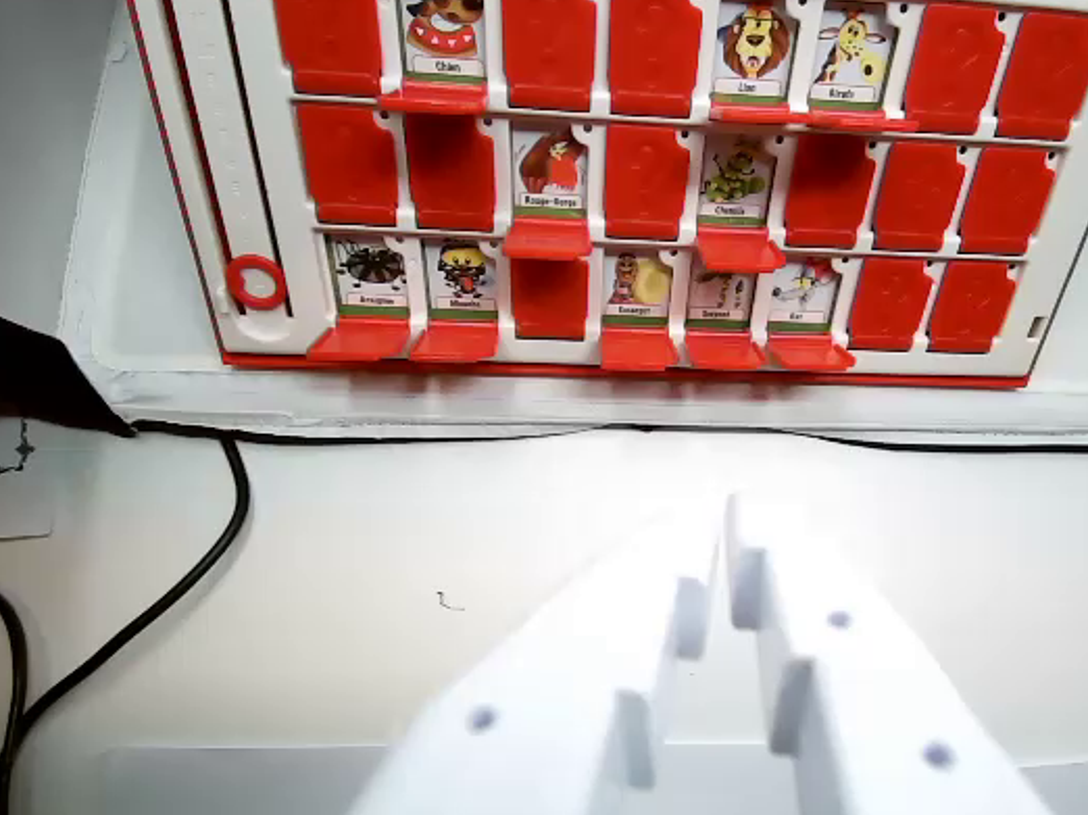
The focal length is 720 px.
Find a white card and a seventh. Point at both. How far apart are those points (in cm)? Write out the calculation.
White card: at (7, 480), depth: about 26.3 cm
Seventh: at (953, 63), depth: about 22.7 cm
Offset in the image plane: about 35.5 cm
Depth offset = 26.3 - 22.7 = 3.6 cm
Distance = sqrt(offset in the image plane^2 + depth offset^2) = sqrt(35.5^2 + 3.6^2) = 35.7 cm
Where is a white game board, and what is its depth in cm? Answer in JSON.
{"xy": [1059, 267], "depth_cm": 26.6}
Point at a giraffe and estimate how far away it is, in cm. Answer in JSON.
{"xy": [851, 53], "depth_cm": 22.9}
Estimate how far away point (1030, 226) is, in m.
0.257
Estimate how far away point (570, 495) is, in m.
0.287
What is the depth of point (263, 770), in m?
0.252
